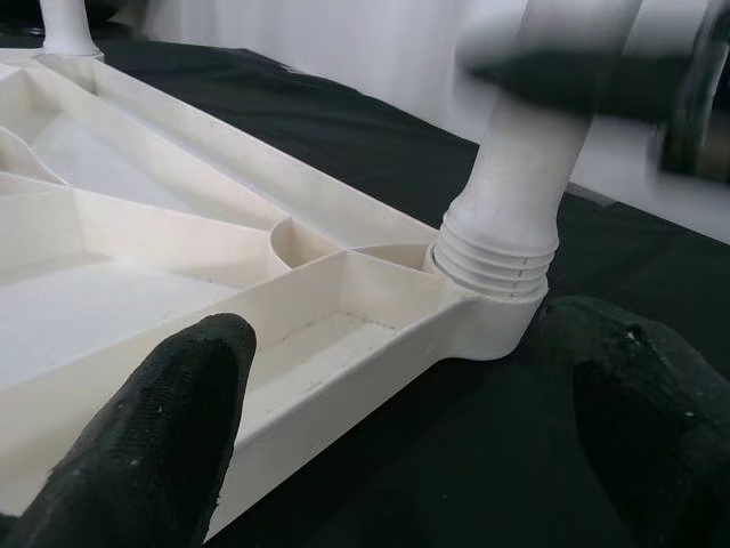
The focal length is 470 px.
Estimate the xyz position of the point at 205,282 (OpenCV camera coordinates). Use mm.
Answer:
(-80, 2, 231)

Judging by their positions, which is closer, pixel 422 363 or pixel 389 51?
pixel 422 363

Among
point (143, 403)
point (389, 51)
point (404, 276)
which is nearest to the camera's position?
point (143, 403)

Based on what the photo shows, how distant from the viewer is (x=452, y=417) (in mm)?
202

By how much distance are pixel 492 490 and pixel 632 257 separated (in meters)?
0.295

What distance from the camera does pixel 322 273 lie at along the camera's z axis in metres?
0.217

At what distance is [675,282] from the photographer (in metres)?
0.368

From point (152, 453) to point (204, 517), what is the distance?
1.7cm

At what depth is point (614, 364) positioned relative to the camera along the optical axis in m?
0.076

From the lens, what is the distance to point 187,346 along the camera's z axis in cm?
7.6

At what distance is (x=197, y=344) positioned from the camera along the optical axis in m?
0.077

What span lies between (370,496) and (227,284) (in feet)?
0.392

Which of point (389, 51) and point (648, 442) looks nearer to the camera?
point (648, 442)

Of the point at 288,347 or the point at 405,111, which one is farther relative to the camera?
the point at 405,111

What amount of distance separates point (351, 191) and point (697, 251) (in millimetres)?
340

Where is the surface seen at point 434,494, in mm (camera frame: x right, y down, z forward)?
(23, 78, 170)

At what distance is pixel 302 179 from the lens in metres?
0.296

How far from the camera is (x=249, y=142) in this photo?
0.319 metres

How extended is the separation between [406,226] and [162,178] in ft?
0.540

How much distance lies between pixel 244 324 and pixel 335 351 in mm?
123

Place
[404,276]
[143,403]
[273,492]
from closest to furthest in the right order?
1. [143,403]
2. [273,492]
3. [404,276]

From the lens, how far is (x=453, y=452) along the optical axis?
0.186 metres

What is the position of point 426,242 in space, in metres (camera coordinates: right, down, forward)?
(0.029, -0.018, 0.239)
